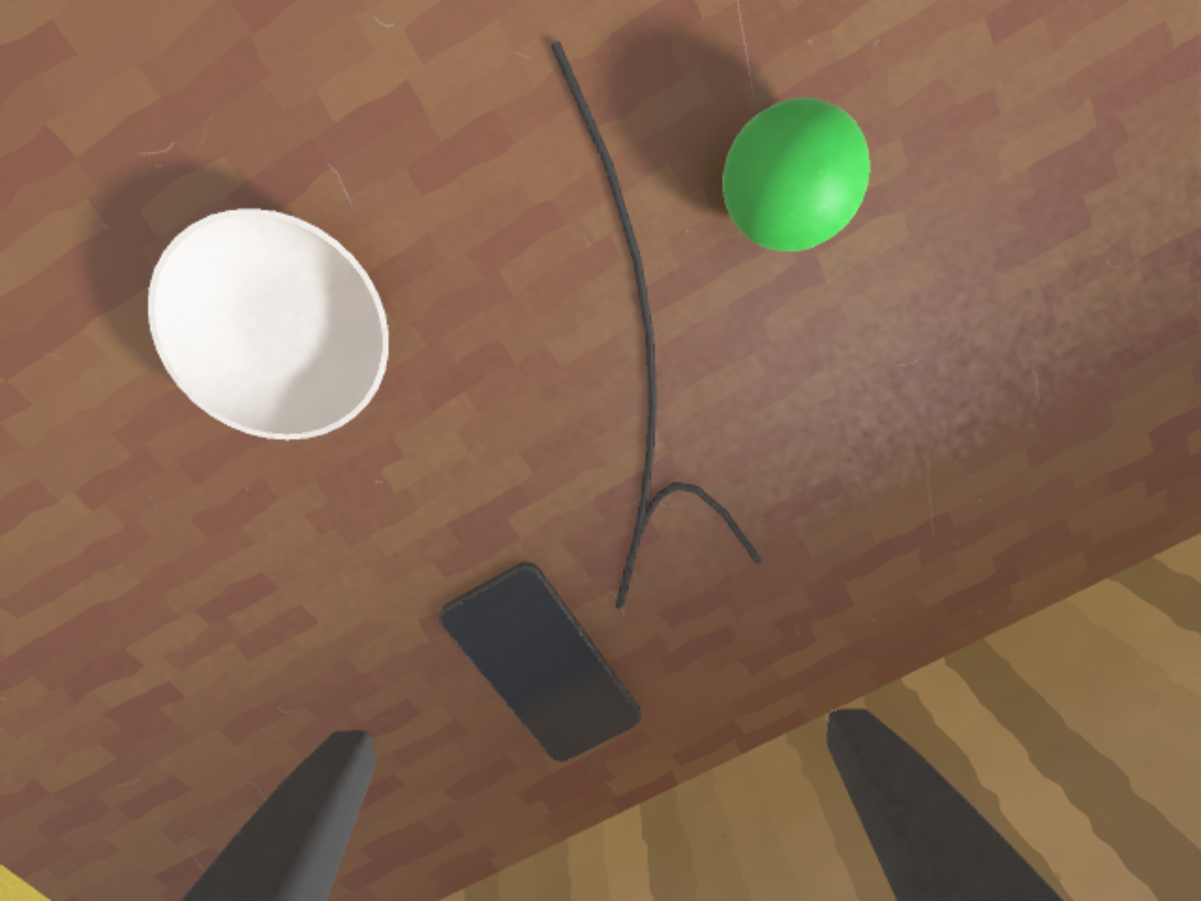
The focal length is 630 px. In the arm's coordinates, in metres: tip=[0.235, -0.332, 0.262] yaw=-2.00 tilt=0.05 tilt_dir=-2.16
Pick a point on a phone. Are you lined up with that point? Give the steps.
Phone: pixel (541, 661)
Going straight down, the gripper lands at: (568, 402)
Offset right in the picture ≈ -0.026 m
Offset up in the picture ≈ -0.174 m
Picture right, in the arm's axes = (cos(yaw), sin(yaw)) = (cos(-2.00), sin(-2.00)) = (-0.416, -0.909)
Picture up, in the arm's axes = (-sin(yaw), cos(yaw)) = (0.909, -0.416)
Move = offset right * picture right + offset up * picture up = -0.026 * (-0.416, -0.909) + (-0.174) * (0.909, -0.416) = (-0.147, 0.096) m
Goal = tip + move = (0.235, -0.332) + (-0.147, 0.096) = (0.088, -0.236) m
Distance to move = sqrt((-0.147)^2 + 0.096^2) = 0.176 m
Lined up (within 0.02 m)? 0.176 >= 0.02, so no
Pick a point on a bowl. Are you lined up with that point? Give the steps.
Bowl: pixel (269, 323)
Going straight down, the gripper lands at: (568, 402)
Offset right in the picture ≈ -0.155 m
Offset up in the picture ≈ 0.051 m
Picture right, in the arm's axes = (cos(yaw), sin(yaw)) = (cos(-2.00), sin(-2.00)) = (-0.416, -0.909)
Picture up, in the arm's axes = (-sin(yaw), cos(yaw)) = (0.909, -0.416)
Move = offset right * picture right + offset up * picture up = -0.155 * (-0.416, -0.909) + 0.051 * (0.909, -0.416) = (0.111, 0.120) m
Goal = tip + move = (0.235, -0.332) + (0.111, 0.120) = (0.346, -0.212) m
Distance to move = sqrt(0.111^2 + 0.120^2) = 0.163 m
Lined up (within 0.02 m)? 0.163 >= 0.02, so no
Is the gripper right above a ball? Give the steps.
Ball: pixel (796, 175)
Going straight down, the gripper lands at: (568, 402)
Offset right in the picture ≈ 0.101 m
Offset up in the picture ≈ 0.114 m
Picture right, in the arm's axes = (cos(yaw), sin(yaw)) = (cos(-2.00), sin(-2.00)) = (-0.416, -0.909)
Picture up, in the arm's axes = (-sin(yaw), cos(yaw)) = (0.909, -0.416)
Move = offset right * picture right + offset up * picture up = 0.101 * (-0.416, -0.909) + 0.114 * (0.909, -0.416) = (0.062, -0.139) m
Goal = tip + move = (0.235, -0.332) + (0.062, -0.139) = (0.297, -0.471) m
Distance to move = sqrt(0.062^2 + (-0.139)^2) = 0.152 m
Lined up (within 0.02 m)? 0.152 >= 0.02, so no
